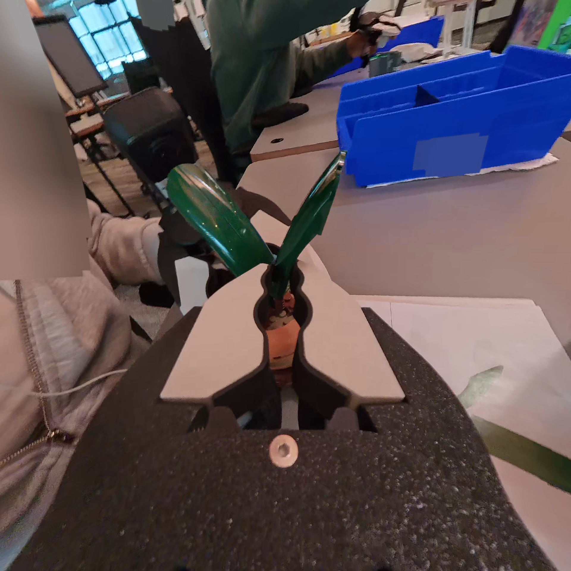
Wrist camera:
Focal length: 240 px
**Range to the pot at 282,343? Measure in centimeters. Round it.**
17 cm

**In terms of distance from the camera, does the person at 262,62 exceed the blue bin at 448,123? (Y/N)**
Y

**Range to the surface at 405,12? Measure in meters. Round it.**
4.41 m

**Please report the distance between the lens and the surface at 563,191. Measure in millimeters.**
299 mm

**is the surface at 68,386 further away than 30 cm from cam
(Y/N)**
N

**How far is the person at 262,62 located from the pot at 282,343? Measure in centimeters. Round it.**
89 cm

